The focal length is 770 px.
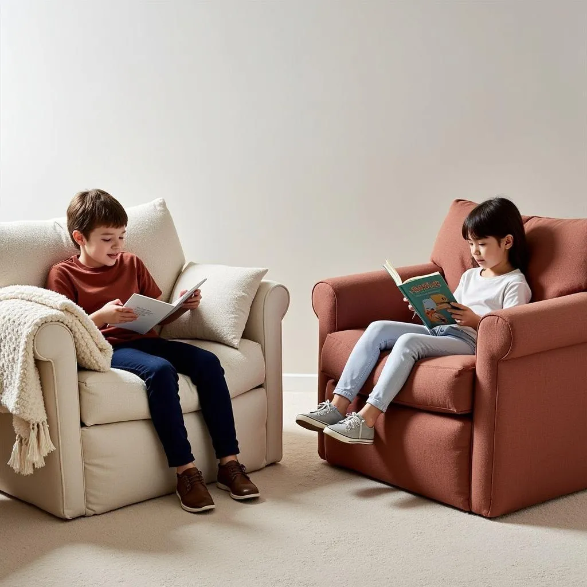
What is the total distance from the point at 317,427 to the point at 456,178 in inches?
58.9

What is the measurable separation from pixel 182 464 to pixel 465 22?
7.20ft

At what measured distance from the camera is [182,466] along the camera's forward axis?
89.9 inches

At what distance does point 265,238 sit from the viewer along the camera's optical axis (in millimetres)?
3576

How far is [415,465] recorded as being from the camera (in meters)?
2.31

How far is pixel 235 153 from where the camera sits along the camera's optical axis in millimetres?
3533

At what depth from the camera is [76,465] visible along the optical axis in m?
2.17

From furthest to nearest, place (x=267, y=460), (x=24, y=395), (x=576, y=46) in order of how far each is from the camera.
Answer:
(x=576, y=46) > (x=267, y=460) > (x=24, y=395)

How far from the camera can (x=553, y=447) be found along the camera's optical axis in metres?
2.28

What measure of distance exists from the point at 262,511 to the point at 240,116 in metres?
1.91

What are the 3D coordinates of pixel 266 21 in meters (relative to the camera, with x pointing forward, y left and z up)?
(3.42, 0.12, 1.20)

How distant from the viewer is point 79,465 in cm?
217

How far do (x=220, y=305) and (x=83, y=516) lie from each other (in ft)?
2.64

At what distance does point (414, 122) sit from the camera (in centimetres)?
339

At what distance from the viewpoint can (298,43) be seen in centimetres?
342

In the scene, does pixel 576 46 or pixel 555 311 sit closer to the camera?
pixel 555 311

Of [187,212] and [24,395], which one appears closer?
[24,395]

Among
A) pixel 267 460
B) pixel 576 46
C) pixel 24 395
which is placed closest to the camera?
pixel 24 395

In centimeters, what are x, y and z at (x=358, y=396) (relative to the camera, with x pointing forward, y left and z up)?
(249, -21, -33)

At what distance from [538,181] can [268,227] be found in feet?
3.95

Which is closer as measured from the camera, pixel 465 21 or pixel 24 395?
pixel 24 395

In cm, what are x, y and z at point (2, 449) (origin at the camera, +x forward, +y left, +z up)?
(236, 89, -48)

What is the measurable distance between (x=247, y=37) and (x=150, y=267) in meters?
1.26
